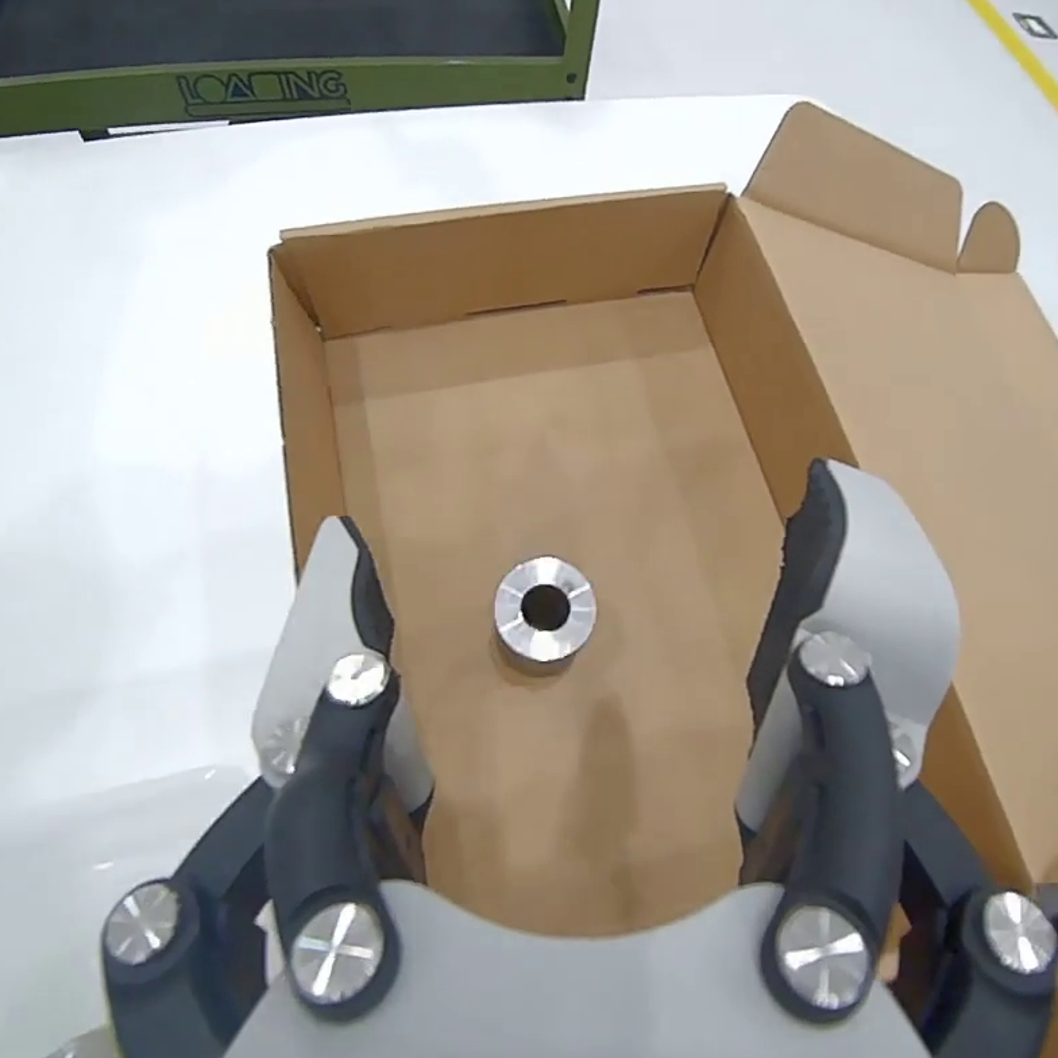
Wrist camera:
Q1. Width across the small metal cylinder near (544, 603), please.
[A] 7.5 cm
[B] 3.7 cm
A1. B

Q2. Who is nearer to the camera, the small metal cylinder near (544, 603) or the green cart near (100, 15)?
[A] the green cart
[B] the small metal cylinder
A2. B

